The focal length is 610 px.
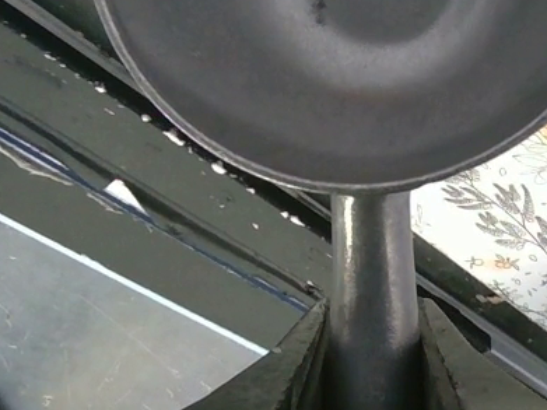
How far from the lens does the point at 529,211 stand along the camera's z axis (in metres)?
0.296

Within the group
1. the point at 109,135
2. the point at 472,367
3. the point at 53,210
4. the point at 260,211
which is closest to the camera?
the point at 472,367

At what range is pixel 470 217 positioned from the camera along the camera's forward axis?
1.008 ft

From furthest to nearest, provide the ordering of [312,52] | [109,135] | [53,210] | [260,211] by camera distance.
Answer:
1. [53,210]
2. [260,211]
3. [109,135]
4. [312,52]

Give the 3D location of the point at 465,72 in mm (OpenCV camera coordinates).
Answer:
(35, -24, 108)

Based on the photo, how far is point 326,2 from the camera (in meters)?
0.119

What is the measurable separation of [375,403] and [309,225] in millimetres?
234

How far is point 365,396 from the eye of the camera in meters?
0.103

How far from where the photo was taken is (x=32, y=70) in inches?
11.36

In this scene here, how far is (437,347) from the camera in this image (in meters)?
0.100

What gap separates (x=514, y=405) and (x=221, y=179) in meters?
0.253

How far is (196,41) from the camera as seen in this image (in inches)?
4.25

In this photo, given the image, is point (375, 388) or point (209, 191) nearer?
point (375, 388)

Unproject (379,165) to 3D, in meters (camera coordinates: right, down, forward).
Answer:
(0.018, -0.007, 0.100)

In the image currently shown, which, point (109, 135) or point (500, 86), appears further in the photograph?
point (109, 135)

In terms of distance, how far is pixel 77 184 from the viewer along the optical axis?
1.090ft

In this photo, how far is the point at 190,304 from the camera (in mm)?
402

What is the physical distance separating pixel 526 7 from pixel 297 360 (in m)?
0.071

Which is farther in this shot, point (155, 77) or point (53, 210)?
point (53, 210)

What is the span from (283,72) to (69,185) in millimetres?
245

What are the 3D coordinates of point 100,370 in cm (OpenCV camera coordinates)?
(-13.3, 12.9, 49.5)

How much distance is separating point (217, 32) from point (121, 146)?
0.692 ft

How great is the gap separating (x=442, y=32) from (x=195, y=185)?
0.225 metres
